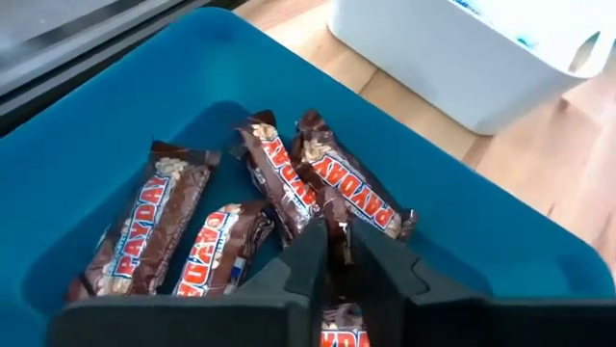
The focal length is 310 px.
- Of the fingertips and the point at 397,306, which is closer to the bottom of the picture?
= the point at 397,306
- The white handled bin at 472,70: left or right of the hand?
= right
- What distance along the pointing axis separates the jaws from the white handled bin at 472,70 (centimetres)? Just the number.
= 12.8
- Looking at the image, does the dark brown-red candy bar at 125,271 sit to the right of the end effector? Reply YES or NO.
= NO
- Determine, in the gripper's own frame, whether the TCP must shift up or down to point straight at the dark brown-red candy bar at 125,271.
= down
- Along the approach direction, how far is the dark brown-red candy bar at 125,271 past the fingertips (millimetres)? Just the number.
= 30
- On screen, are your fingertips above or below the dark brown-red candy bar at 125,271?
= above
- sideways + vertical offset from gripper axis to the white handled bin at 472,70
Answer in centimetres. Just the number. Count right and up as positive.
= [10.0, 5.1]
